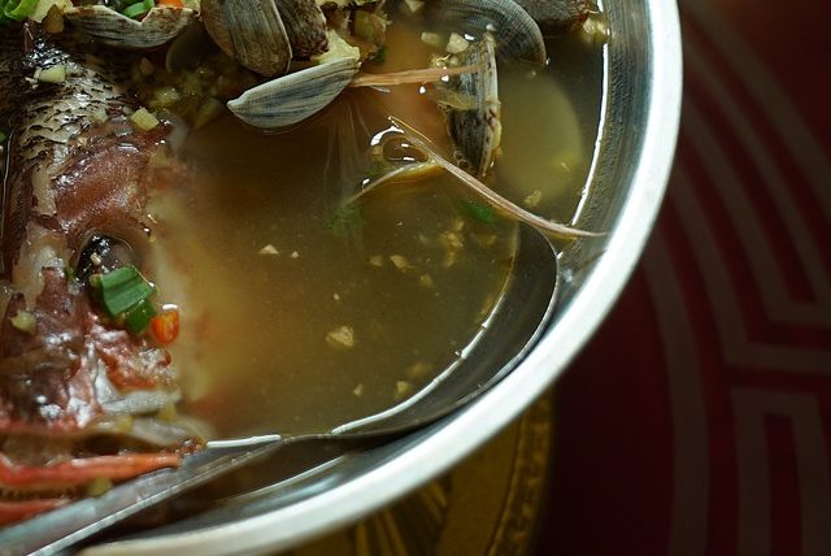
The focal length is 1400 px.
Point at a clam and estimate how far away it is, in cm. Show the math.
Pixel: (474, 108)
Opposite edges: (473, 173), (486, 33)
Size in pixels = √((486 − 473)² + (173 − 33)²) = 141 px
Real size ≈ 3.7 cm
Depth = focal length × real size / size in pixels = 1400 × 3.7 / 141 = 36.7 cm
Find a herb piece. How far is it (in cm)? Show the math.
Pixel: (122, 290)
Opposite edges: (100, 294), (151, 283)
Size in pixels = √((151 − 100)² + (294 − 283)²) = 52 px
Real size ≈ 1.3 cm
Depth = focal length × real size / size in pixels = 1400 × 1.3 / 52 = 35.0 cm
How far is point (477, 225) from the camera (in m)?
0.38
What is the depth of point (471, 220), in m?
0.38
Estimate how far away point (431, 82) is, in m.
0.39
